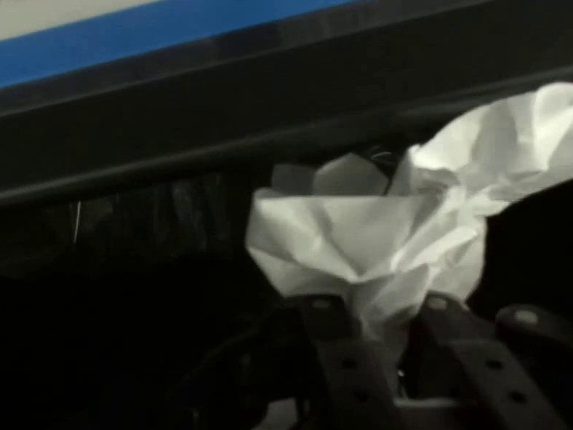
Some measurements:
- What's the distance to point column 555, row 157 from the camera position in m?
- 0.121 metres
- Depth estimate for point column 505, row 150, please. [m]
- 0.118 metres
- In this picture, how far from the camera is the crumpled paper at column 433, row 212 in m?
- 0.128 metres
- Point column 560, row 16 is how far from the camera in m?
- 0.108 metres
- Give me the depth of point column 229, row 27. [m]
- 0.113 metres
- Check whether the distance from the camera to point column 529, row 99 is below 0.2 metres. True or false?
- True
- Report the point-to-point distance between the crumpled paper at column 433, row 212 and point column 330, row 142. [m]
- 0.032 metres
